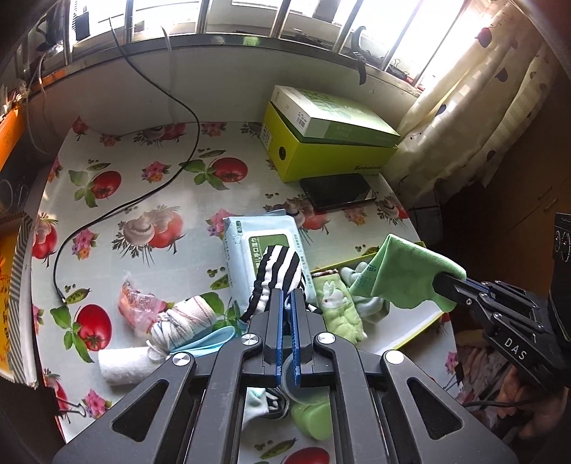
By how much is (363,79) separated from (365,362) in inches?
20.74

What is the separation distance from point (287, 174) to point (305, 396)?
34.8 centimetres

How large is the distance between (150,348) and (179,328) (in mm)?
52

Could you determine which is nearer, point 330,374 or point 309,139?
point 330,374

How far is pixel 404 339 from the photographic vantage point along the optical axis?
0.979ft

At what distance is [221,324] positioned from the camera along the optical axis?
26.2 cm

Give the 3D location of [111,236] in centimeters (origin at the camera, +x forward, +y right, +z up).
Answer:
(26.6, -27.0, 0.5)

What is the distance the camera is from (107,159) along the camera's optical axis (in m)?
0.319

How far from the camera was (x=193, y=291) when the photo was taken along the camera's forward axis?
0.271 metres

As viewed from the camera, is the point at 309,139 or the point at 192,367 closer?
the point at 192,367

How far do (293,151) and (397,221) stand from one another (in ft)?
0.921

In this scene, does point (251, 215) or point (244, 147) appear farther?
point (244, 147)

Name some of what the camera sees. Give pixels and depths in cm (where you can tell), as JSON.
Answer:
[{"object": "tray", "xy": [422, 327], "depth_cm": 30.9}, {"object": "rolled white towel", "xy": [123, 362], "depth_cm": 18.1}, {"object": "black-and-white striped sock", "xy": [280, 273], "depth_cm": 13.8}, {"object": "pink packet", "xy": [137, 306], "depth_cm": 21.1}, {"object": "green bunny sock", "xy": [337, 303], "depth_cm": 27.0}, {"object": "black cable", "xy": [118, 211]}]

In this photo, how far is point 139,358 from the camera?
19.0 cm

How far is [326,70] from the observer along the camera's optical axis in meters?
0.367

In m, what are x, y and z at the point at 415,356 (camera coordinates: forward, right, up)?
(0.303, 0.237, -0.210)

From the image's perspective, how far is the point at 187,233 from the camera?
30.7 cm

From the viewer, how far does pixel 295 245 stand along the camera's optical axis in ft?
0.895
